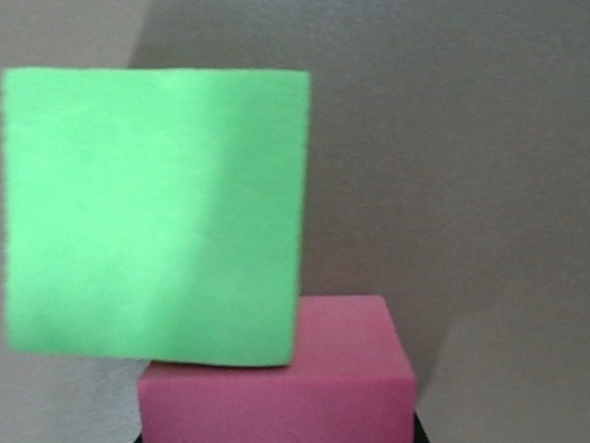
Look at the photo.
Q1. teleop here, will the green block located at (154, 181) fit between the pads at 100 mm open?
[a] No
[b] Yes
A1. b

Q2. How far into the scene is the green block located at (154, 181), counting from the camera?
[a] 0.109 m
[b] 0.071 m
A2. a

